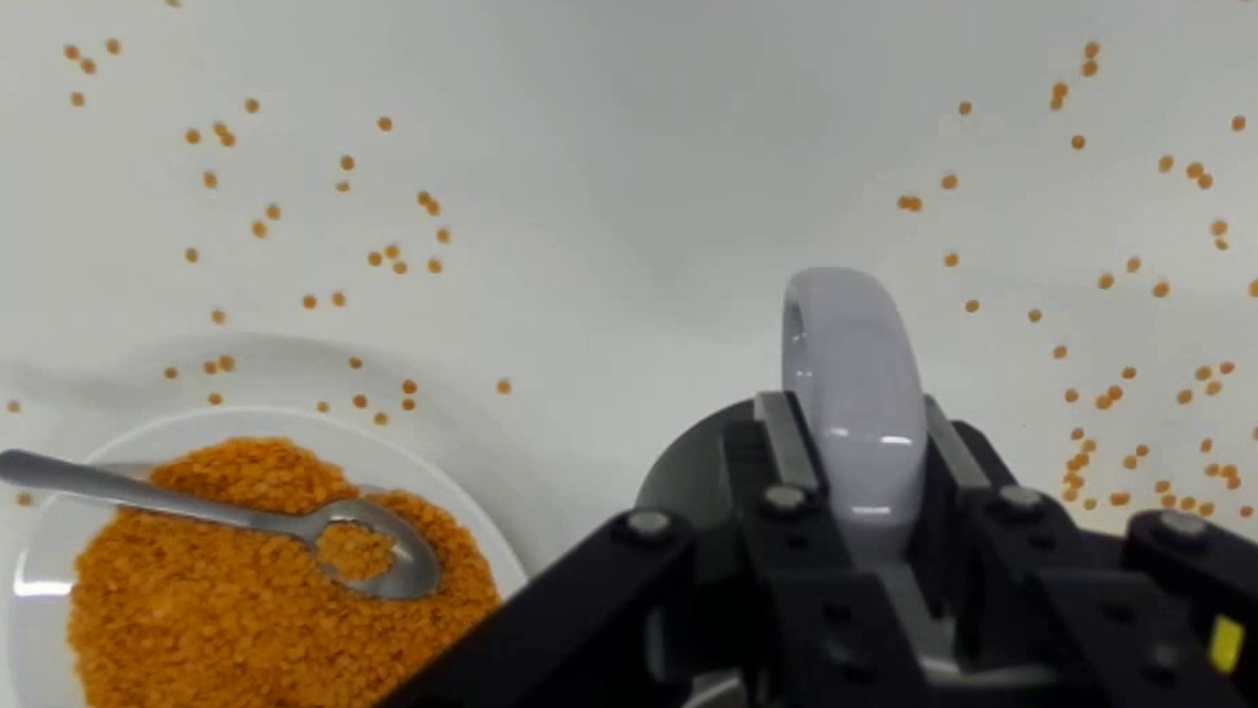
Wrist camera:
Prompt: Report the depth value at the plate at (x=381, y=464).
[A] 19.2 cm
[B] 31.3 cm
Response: [B] 31.3 cm

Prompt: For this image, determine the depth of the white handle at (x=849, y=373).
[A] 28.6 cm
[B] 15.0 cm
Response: [B] 15.0 cm

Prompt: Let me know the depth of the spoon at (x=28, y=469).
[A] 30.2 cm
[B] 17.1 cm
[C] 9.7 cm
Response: [A] 30.2 cm

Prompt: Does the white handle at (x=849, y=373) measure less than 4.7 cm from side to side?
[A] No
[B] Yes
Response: [B] Yes

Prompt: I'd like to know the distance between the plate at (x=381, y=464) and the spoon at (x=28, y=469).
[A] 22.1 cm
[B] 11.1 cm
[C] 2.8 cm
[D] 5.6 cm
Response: [B] 11.1 cm

